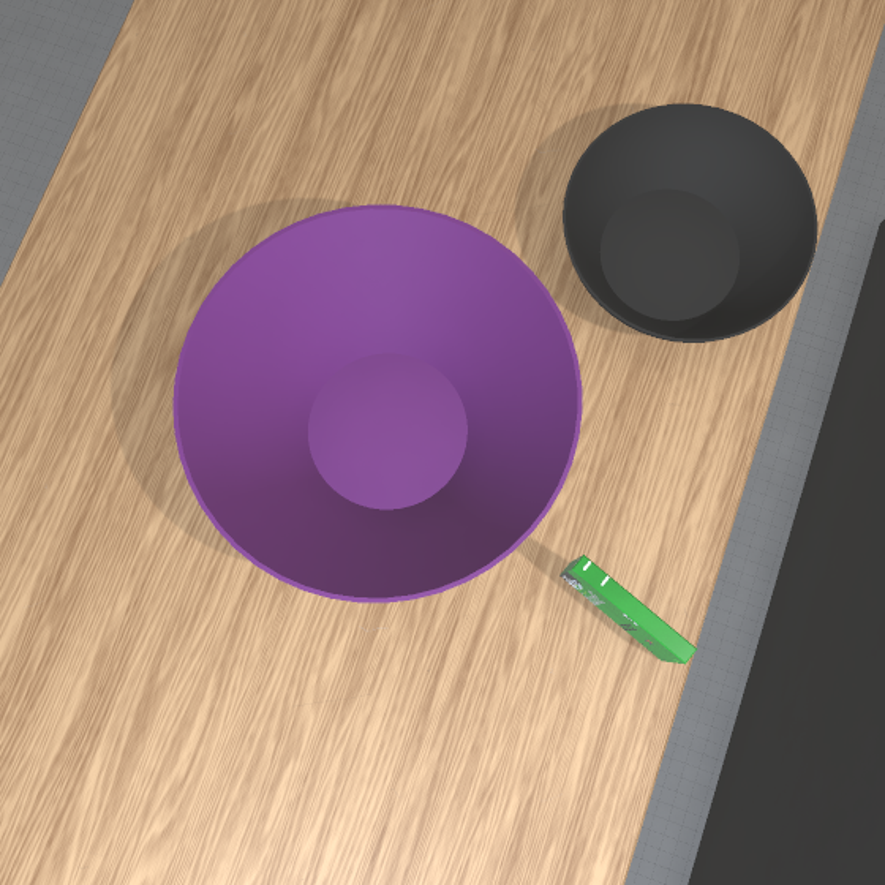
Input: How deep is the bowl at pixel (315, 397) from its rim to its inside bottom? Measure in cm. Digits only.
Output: 10.1
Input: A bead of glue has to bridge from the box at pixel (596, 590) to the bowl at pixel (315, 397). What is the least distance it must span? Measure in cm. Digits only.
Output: 4.8
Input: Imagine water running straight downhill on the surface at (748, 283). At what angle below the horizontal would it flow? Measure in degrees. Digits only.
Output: 55
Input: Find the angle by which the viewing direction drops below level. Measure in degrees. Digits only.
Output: 79
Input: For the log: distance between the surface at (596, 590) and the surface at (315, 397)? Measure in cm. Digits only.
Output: 23.7
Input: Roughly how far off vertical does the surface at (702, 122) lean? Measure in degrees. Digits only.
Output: 21
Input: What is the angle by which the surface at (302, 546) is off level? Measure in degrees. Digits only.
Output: 58
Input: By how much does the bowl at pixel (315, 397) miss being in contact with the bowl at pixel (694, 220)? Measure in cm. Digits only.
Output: 5.3
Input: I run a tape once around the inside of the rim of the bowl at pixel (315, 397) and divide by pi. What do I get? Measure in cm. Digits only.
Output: 23.8
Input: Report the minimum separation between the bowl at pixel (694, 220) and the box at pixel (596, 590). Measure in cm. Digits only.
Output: 15.1
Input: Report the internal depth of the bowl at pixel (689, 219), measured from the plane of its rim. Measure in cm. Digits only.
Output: 6.0
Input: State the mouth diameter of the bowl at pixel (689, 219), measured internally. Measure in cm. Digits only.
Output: 16.5
